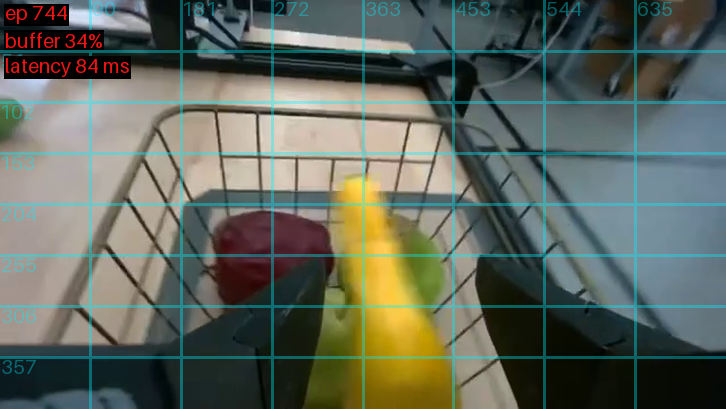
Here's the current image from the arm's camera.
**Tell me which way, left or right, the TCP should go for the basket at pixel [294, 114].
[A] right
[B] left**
[B]

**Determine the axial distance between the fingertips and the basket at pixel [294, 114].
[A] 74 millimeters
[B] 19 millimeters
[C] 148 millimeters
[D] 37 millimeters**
[C]

